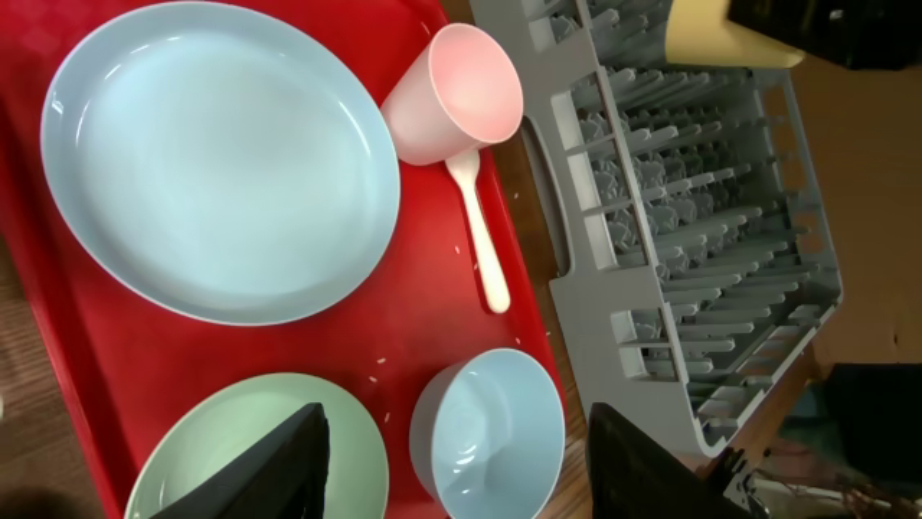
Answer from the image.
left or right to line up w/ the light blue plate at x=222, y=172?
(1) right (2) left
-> 2
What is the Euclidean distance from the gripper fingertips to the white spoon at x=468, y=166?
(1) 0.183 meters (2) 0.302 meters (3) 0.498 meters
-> 2
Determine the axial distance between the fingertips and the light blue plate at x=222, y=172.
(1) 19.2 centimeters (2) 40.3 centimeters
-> 1
